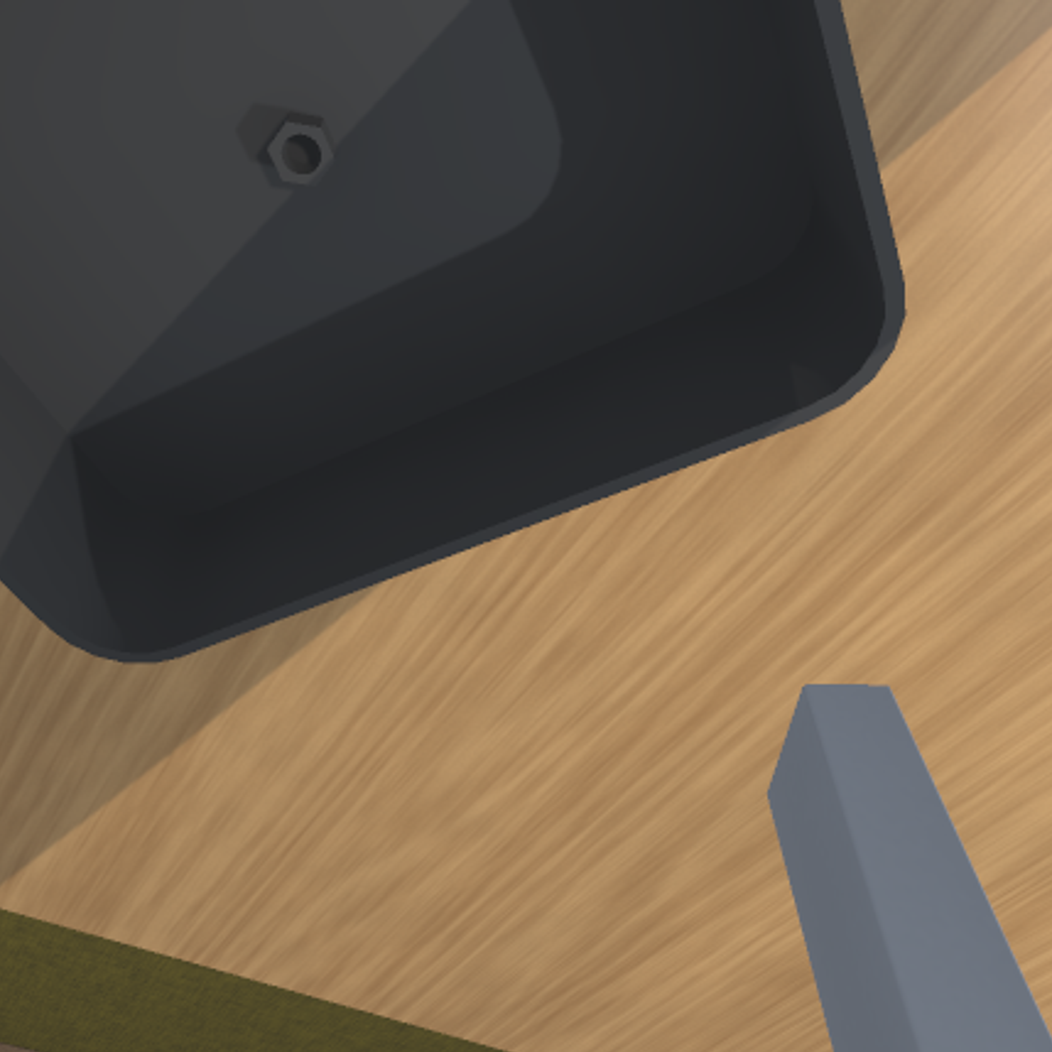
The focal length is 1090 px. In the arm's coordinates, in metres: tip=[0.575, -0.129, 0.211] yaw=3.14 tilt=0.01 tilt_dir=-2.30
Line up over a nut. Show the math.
Nut: at (295, 167)
Spot straight below the gripper: (389, 153)
Error right in the picture ≈ -0.016 m
Error up in the picture ≈ -0.002 m
Picture right, in the arm's axes = (cos(yaw), sin(yaw)) = (cos(3.14), sin(3.14)) = (-1.000, 0.002)
Picture up, in the arm's axes = (-sin(yaw), cos(yaw)) = (-0.002, -1.000)
Move = error right × picture right + error up × picture up = -0.016 × (-1.000, 0.002) + (-0.002) × (-0.002, -1.000) = (0.016, 0.002) m
Goal = tip + move = (0.575, -0.129) + (0.016, 0.002) = (0.591, -0.127) m
Distance to move = √(0.016² + 0.002²) = 0.016 m
Lined up before the move (within 0.02 m)? 0.016 < 0.02, so yes
